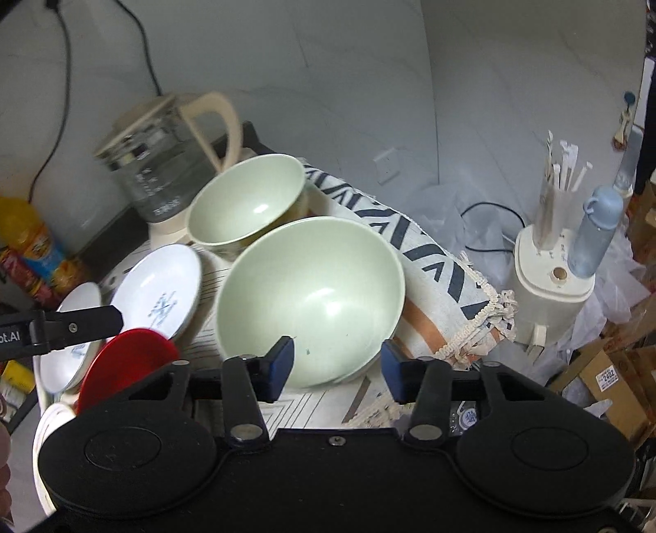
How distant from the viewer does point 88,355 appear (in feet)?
1.01

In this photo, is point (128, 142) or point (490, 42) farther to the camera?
point (490, 42)

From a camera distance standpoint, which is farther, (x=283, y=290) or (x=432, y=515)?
(x=283, y=290)

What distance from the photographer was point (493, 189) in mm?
847

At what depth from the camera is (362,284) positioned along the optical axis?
10.67 inches

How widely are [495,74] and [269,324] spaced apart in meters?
0.76

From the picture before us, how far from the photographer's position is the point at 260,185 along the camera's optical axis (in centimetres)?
38.0

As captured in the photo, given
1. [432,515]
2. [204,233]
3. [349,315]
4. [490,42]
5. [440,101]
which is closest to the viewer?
[432,515]

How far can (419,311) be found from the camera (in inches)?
10.69

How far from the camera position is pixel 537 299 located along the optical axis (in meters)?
0.52

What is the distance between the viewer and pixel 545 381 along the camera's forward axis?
60.2 centimetres

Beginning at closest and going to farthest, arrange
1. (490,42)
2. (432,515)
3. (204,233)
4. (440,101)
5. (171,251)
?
(432,515) < (204,233) < (171,251) < (490,42) < (440,101)

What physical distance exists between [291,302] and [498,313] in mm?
200

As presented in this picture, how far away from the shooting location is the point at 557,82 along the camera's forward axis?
17.06 inches

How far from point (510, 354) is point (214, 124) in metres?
0.81

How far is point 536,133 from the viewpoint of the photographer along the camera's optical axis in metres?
0.58

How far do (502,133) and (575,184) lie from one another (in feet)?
1.15

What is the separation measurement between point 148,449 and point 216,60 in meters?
0.60

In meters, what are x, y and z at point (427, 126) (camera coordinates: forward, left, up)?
(0.857, -0.286, 0.459)

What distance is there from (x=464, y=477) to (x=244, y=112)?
2.101ft

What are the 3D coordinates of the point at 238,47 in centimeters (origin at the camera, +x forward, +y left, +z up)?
(43.5, 18.3, 42.0)

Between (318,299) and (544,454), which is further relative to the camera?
(318,299)

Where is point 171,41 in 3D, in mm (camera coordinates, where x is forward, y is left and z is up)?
(354, 286, 399)
